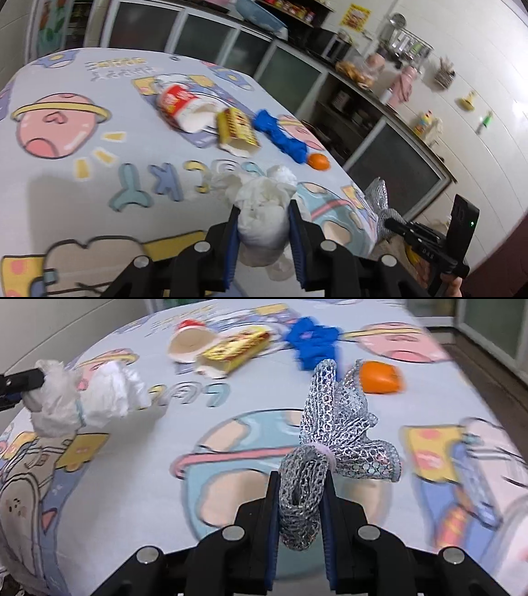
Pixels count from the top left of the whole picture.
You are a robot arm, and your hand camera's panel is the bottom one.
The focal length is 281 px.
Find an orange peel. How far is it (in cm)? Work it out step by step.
Location: (379, 378)
Opposite edges: (382, 361), (382, 394)
Apparent size = 394 - 361 = 33 px
Physical size ≈ 3.8 cm
Depth = focal length * physical size / apparent size = 281 * 3.8 / 33 = 32.4 cm
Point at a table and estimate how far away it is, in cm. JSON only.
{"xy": [255, 431], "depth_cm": 27.3}
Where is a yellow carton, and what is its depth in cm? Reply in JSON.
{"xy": [235, 351], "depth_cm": 37.2}
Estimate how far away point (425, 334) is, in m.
0.425
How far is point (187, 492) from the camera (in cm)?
21.2
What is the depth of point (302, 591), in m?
0.150
